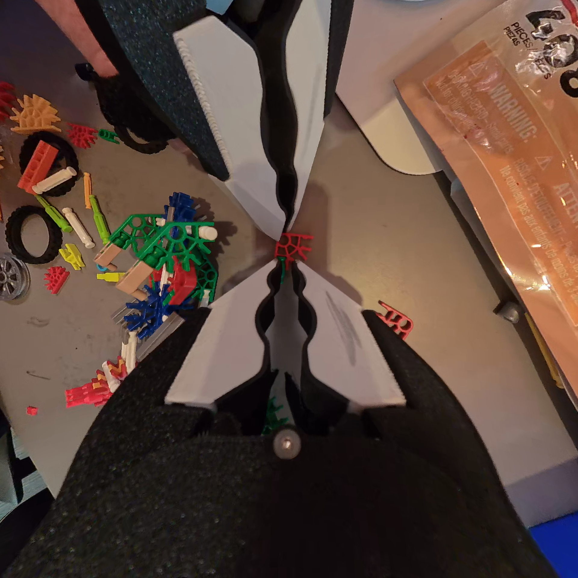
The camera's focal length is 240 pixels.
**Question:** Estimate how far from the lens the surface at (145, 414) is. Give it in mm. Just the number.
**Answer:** 60

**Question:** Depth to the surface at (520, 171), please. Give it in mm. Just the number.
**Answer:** 120

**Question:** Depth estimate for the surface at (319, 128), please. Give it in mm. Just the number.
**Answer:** 113

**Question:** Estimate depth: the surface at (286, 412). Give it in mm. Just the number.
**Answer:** 174

